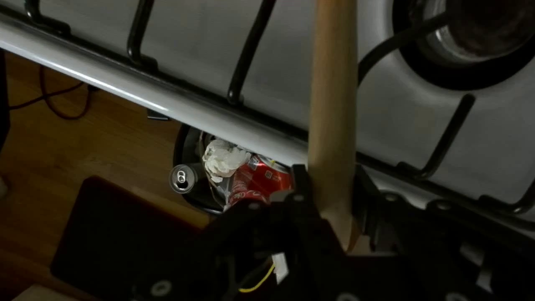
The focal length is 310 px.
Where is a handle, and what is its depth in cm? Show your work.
Location: (332, 105)
Endpoints: (309, 124), (355, 125)
Span in the image = sqrt((355 - 309)**2 + (125 - 124)**2) = 46 px
Real span ~ 2.3 cm
Depth = focal length * real span / span in the image = 310 * 2.3 / 46 = 15.5 cm
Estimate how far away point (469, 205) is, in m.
0.194
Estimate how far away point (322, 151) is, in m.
0.151
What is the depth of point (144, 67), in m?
0.192
